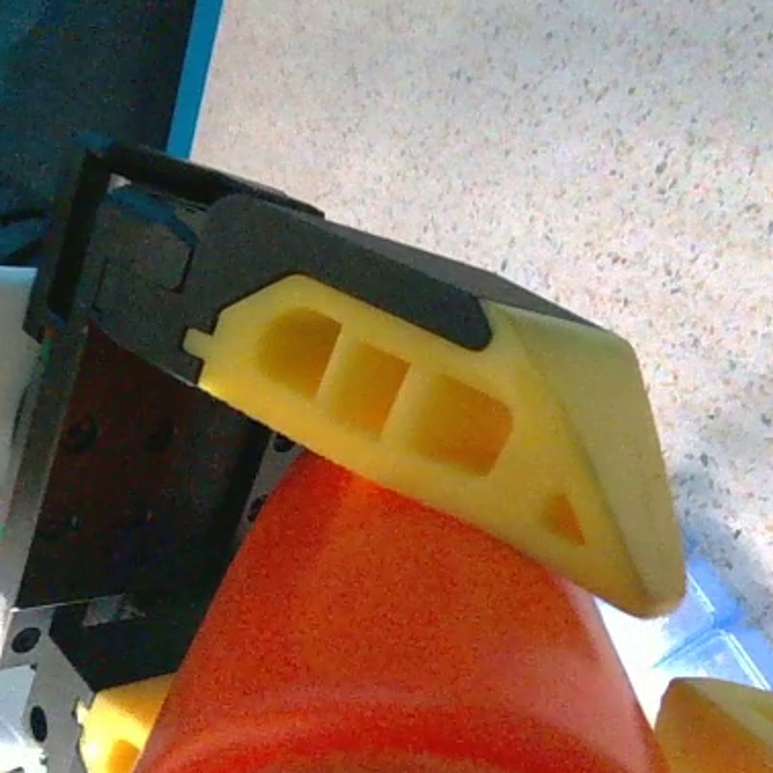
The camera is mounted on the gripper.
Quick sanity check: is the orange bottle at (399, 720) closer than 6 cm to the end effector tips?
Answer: Yes.
